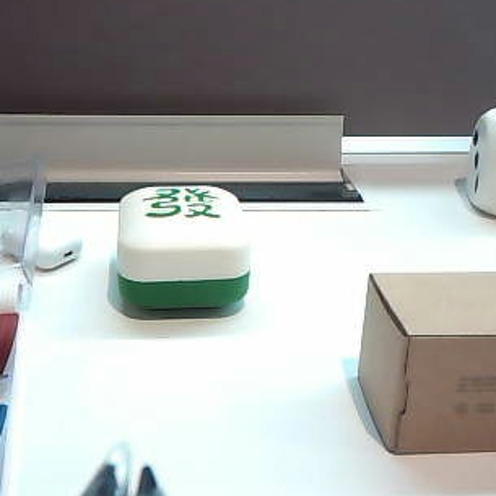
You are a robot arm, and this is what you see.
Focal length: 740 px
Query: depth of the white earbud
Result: Roughly 53.8 centimetres.
